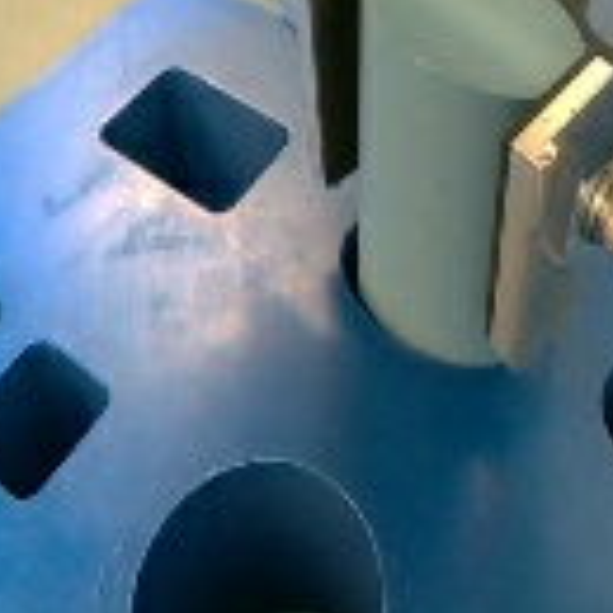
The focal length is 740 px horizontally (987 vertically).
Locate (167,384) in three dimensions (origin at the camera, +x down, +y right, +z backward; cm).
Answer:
(1.2, -2.7, -15.2)

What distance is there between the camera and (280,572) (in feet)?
0.529

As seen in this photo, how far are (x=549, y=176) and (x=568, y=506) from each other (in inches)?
2.01

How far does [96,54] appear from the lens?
214 mm

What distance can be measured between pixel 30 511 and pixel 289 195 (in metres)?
0.076

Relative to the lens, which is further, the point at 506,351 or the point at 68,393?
the point at 68,393

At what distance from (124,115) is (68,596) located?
10.6 centimetres

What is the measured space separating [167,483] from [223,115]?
0.094m

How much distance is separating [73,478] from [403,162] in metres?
0.075

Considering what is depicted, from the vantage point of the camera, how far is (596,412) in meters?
0.140

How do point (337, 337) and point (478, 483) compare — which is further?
point (337, 337)

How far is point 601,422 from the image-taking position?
138 mm

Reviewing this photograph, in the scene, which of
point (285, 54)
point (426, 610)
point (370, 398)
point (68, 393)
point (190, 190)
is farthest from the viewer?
point (190, 190)

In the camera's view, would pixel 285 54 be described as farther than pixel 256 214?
Yes

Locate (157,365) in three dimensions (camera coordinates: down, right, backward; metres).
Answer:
(0.009, -0.030, -0.154)

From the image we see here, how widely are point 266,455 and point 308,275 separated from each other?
35 millimetres

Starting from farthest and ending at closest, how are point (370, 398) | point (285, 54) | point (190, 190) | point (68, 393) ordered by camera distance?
point (190, 190) → point (285, 54) → point (68, 393) → point (370, 398)

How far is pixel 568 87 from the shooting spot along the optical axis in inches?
4.27

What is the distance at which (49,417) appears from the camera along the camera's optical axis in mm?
177

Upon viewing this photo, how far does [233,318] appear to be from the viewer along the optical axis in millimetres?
158

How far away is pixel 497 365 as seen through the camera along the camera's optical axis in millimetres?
146

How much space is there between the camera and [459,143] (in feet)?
0.381

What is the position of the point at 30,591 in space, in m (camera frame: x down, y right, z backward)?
(0.036, -0.046, -0.129)
